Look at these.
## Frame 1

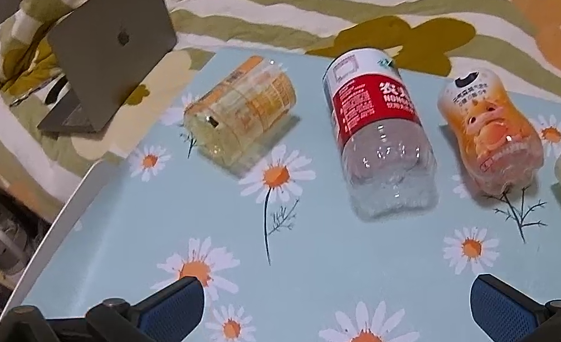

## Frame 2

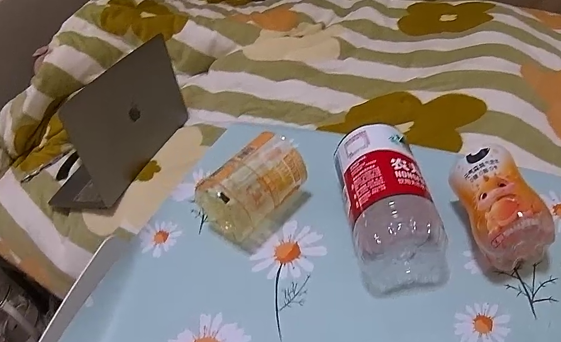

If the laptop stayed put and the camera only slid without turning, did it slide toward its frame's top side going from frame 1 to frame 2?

Yes.

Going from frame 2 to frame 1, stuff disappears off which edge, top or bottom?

Top.

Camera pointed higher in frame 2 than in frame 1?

Yes.

